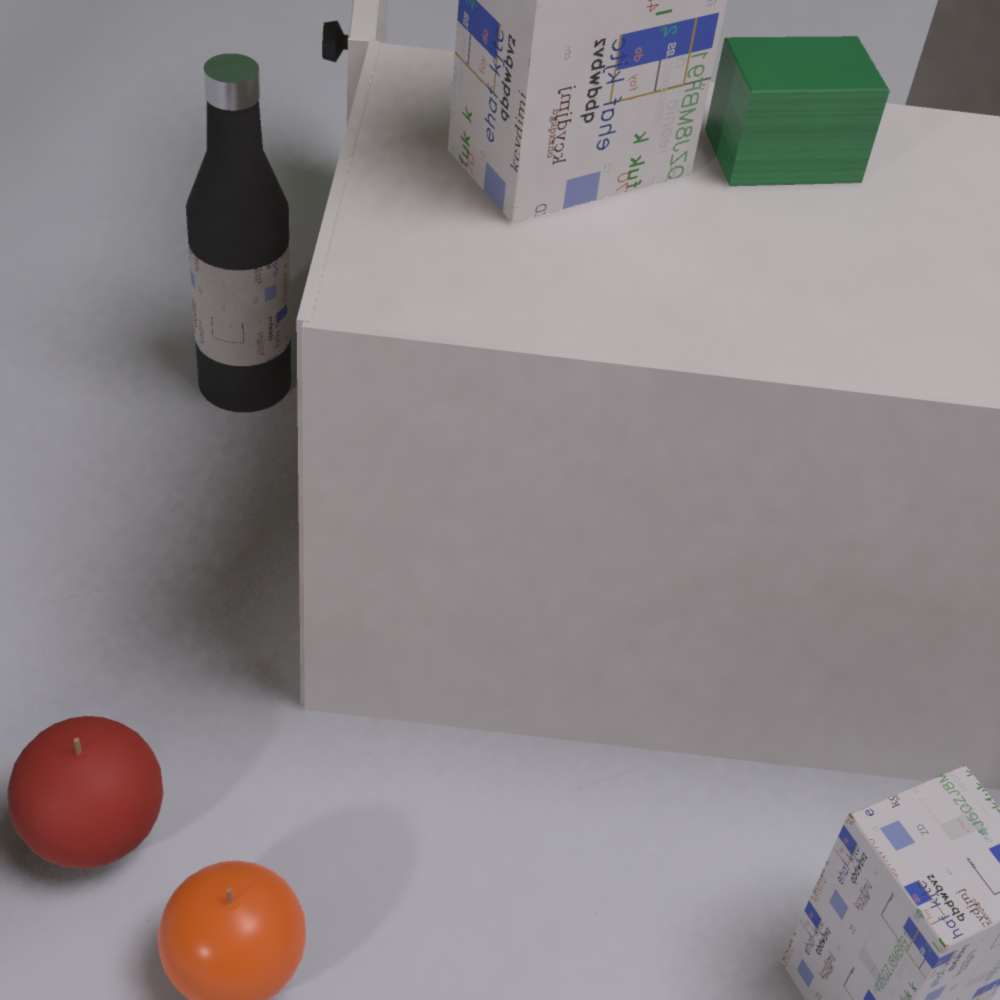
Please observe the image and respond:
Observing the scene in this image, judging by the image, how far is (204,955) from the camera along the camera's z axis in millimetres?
693

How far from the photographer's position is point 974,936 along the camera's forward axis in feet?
2.111

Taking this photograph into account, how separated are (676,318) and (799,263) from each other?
0.075 m

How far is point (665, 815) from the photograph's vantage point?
82.6 cm

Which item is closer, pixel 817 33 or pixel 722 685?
pixel 722 685

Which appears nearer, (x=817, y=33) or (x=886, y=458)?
(x=886, y=458)

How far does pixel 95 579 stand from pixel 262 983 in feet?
0.957

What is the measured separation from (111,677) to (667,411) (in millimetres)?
363

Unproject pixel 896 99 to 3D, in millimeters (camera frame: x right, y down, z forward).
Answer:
(335, -339, 1332)

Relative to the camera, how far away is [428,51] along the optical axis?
0.811m

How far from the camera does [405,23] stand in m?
1.348

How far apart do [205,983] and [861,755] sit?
0.364 m

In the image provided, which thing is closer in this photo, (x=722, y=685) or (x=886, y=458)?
(x=886, y=458)

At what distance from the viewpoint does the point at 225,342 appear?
3.161ft

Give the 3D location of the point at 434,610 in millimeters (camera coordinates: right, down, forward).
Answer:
(-33, 55, 783)

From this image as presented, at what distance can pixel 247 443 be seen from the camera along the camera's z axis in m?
0.987

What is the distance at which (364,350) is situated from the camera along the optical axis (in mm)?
662

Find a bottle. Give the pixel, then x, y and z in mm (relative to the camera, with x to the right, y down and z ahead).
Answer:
(239,249), at (-151, -145, 911)
